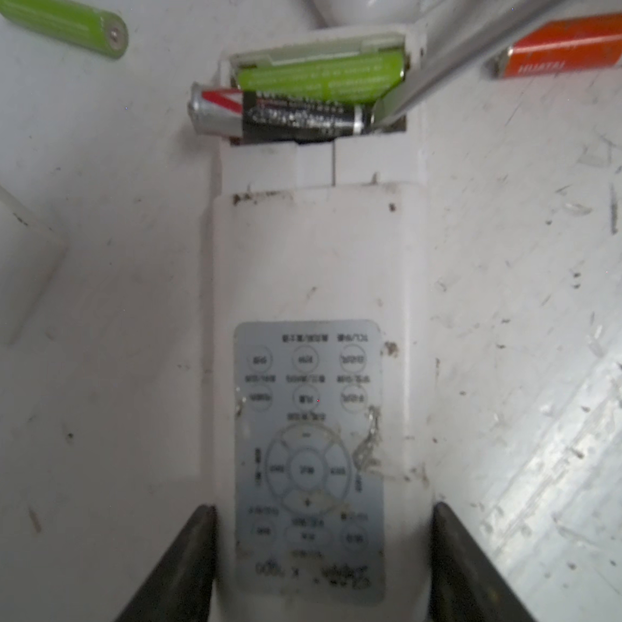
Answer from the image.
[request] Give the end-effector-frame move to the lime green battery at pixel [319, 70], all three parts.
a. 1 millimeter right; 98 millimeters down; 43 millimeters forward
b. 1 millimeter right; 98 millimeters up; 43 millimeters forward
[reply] b
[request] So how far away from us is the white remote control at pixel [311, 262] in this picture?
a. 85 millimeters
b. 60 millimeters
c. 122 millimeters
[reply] a
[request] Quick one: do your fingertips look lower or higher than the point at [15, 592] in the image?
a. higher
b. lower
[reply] a
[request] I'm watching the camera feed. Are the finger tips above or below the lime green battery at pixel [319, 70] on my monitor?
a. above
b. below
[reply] b
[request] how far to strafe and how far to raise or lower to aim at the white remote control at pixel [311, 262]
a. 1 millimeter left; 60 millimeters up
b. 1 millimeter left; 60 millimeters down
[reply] a
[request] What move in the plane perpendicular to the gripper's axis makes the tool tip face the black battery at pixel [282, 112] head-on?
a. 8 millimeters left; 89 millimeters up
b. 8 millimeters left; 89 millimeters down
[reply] a
